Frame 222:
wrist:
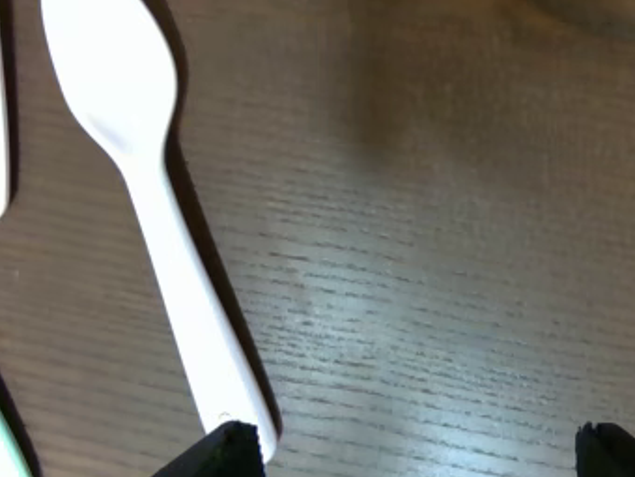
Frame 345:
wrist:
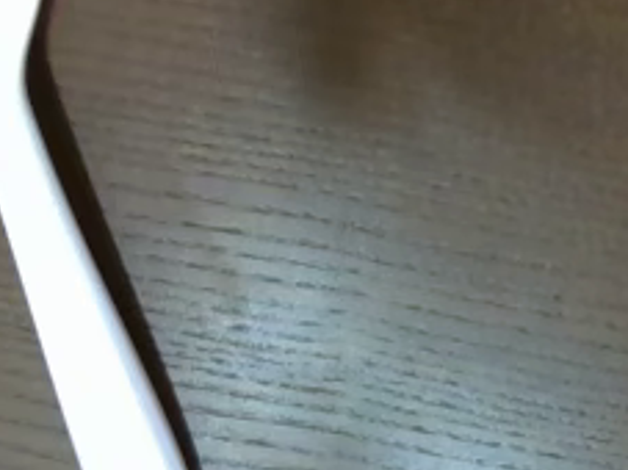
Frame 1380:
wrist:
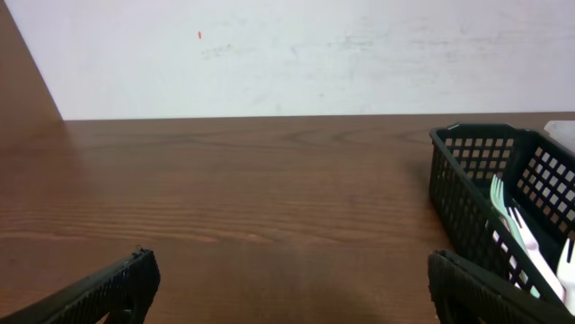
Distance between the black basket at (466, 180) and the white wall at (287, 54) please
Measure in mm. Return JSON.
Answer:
{"estimate_mm": 402}
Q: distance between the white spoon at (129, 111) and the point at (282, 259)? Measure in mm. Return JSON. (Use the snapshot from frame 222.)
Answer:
{"estimate_mm": 61}
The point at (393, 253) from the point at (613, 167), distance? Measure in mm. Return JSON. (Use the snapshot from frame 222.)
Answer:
{"estimate_mm": 71}
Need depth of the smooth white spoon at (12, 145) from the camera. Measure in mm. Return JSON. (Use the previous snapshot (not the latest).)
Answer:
{"estimate_mm": 182}
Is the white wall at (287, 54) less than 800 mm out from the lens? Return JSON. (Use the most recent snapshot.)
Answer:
{"estimate": true}
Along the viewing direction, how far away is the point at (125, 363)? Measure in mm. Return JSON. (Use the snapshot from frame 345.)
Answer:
{"estimate_mm": 193}
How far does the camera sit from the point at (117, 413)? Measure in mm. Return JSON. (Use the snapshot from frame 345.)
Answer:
{"estimate_mm": 196}
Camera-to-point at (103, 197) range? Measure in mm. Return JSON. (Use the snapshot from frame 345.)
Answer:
{"estimate_mm": 189}
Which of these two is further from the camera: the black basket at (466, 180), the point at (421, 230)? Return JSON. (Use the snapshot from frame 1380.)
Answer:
{"estimate": "point at (421, 230)"}
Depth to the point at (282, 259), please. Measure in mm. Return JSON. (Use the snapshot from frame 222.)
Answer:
{"estimate_mm": 192}
